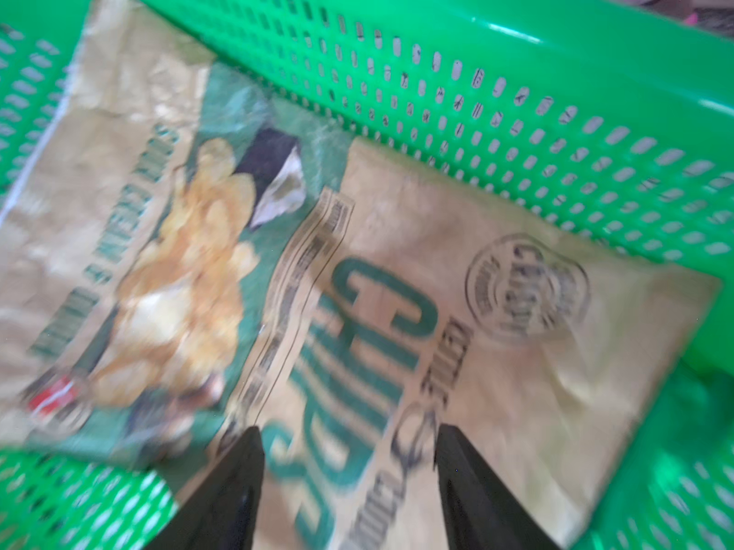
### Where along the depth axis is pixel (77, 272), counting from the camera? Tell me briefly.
Depth: 14.0cm.

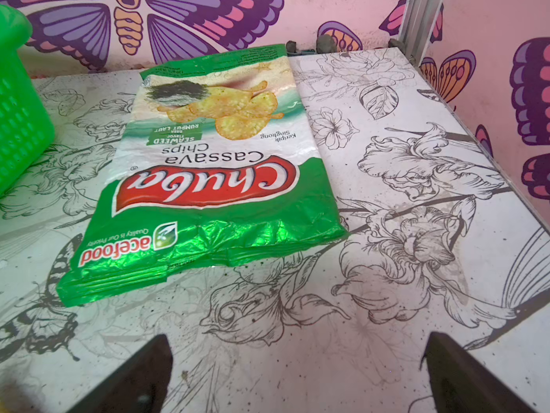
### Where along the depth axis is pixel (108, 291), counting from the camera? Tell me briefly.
Depth: 18.4cm.

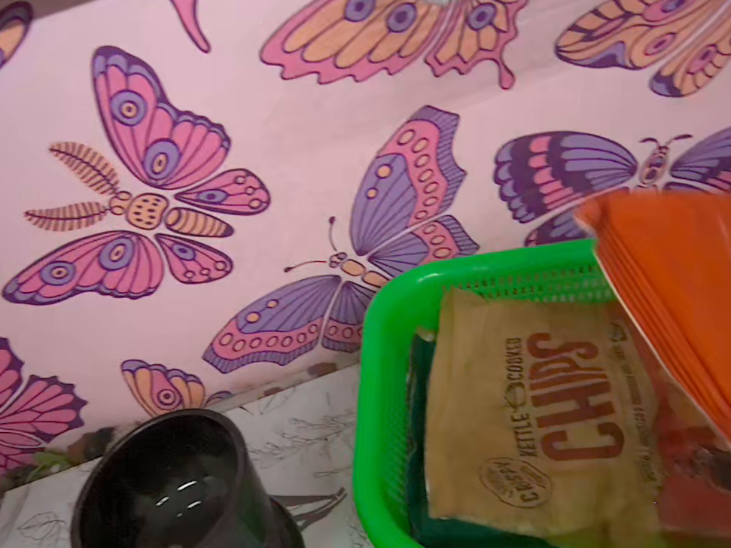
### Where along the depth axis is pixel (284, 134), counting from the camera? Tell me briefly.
Depth: 43.5cm.

